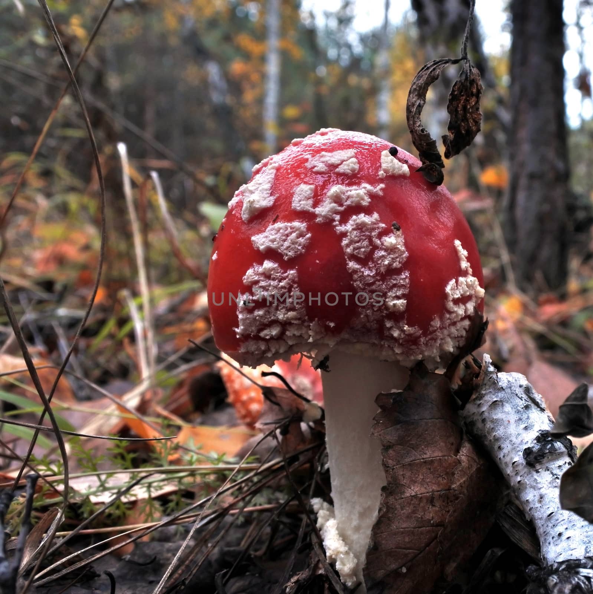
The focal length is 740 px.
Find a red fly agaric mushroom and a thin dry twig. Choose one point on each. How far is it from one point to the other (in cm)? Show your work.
Red fly agaric mushroom: at (346, 289), depth ≈ 16.4 cm
Thin dry twig: at (142, 273), depth ≈ 30.3 cm
Difference across the image ≈ 7.5 cm
Depth difference = 30.3 - 16.4 = 13.9 cm
Straight-line distance = √(difference across the image² + depth difference²) = √(7.5² + 13.9²) = 15.8 cm
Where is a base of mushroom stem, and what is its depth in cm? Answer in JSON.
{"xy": [355, 443], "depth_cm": 18.8}
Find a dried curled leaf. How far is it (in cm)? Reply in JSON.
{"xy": [455, 109], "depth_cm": 17.3}
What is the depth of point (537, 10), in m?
0.386
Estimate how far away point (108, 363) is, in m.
0.376
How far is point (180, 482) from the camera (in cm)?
21.6
